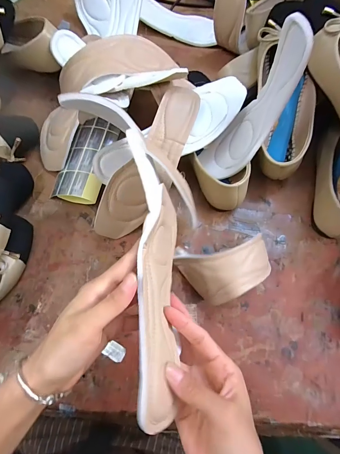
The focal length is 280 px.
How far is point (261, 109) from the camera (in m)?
0.342
